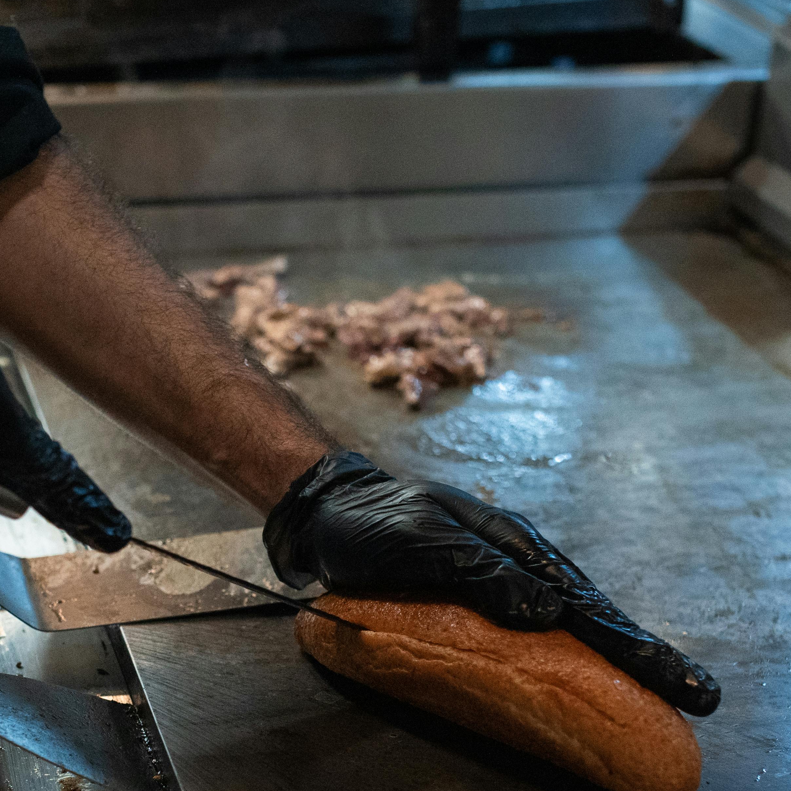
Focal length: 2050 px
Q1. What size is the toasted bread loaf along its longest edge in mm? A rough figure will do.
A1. 209

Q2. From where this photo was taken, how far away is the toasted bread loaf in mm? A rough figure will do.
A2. 1009

